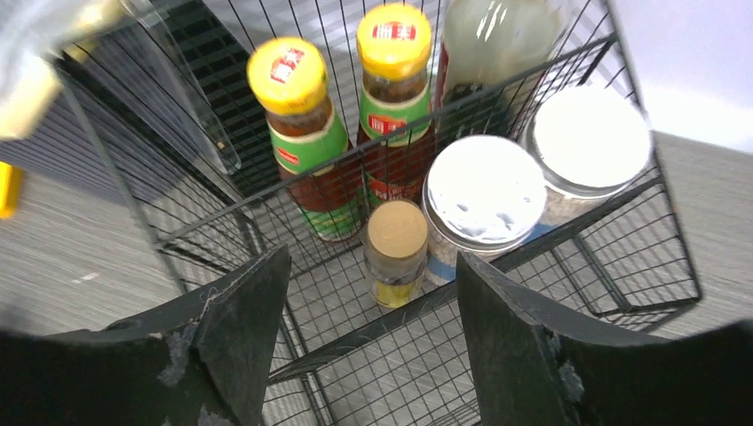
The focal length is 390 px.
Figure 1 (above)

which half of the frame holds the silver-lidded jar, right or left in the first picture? right
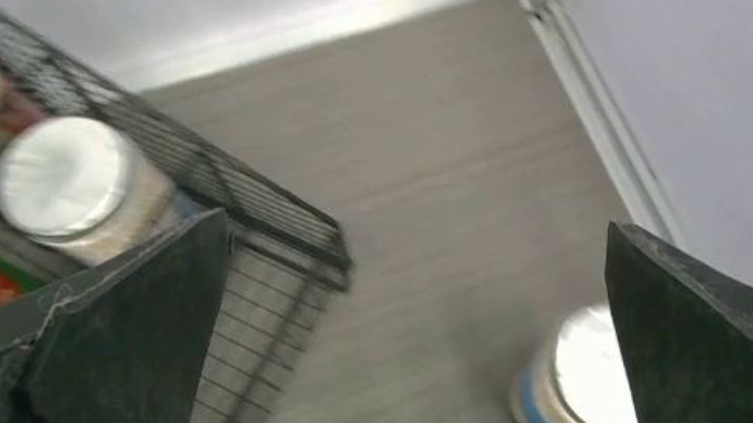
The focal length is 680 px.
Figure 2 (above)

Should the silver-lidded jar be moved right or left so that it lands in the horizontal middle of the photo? right
